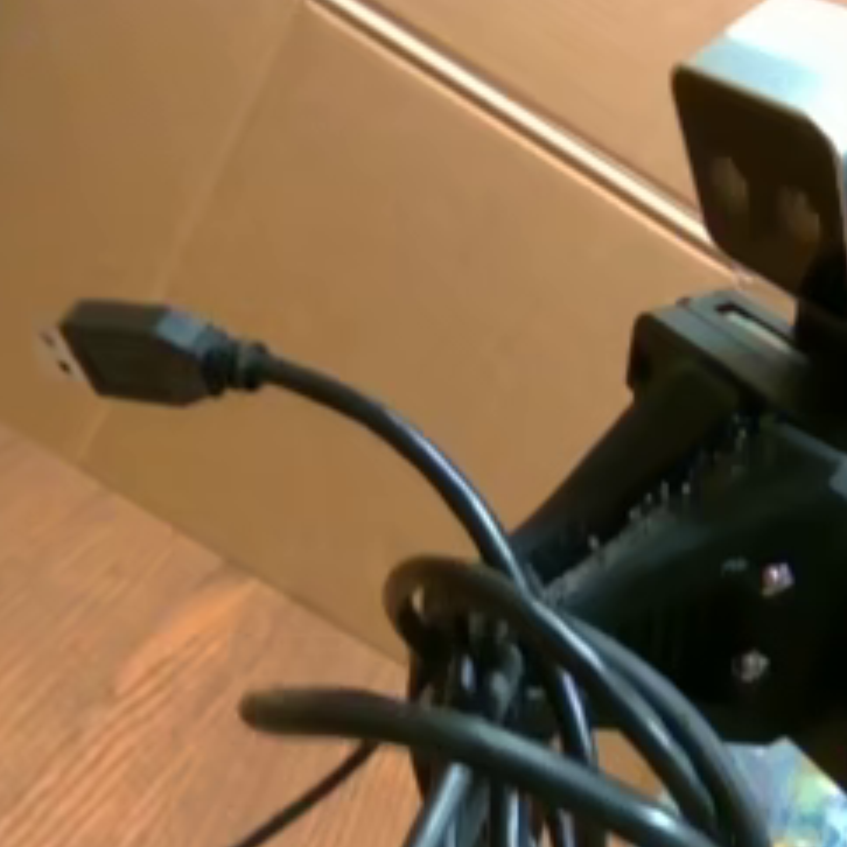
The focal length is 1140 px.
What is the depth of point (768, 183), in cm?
18.9
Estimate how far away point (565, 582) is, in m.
0.199
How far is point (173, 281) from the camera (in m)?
0.917
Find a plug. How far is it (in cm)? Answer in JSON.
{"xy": [159, 358], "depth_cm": 17.9}
